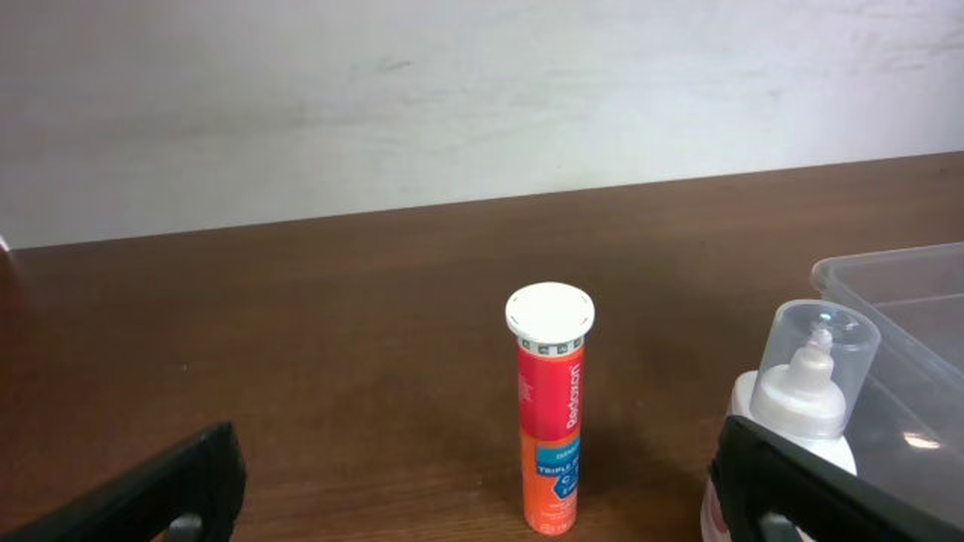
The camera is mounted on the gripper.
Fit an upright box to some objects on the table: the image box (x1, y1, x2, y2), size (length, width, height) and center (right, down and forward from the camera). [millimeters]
1. red orange tablet tube: [506, 283, 595, 536], [31, 28, 139], [32, 74, 222] mm

